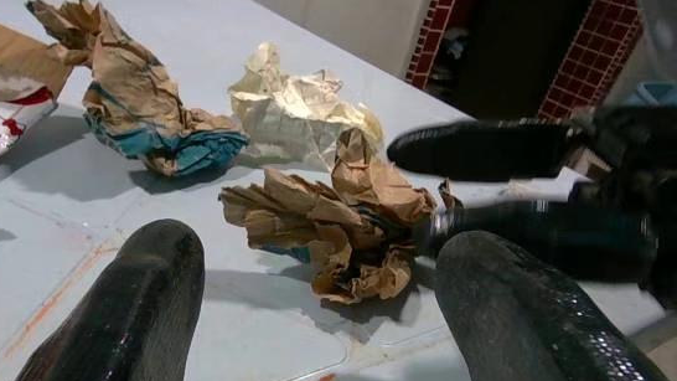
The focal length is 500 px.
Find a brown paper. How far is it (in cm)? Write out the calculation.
Location: (352, 224)
Edge pixels: (290, 175), (408, 282)
Apparent size = sqrt((408 - 290)^2 + (282 - 175)^2) = 159 px
Real size: about 6.4 cm
Depth = focal length * real size / apparent size = 500 * 6.4 / 159 = 20.1 cm
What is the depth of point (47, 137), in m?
0.281
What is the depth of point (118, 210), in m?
0.236
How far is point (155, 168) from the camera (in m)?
0.260
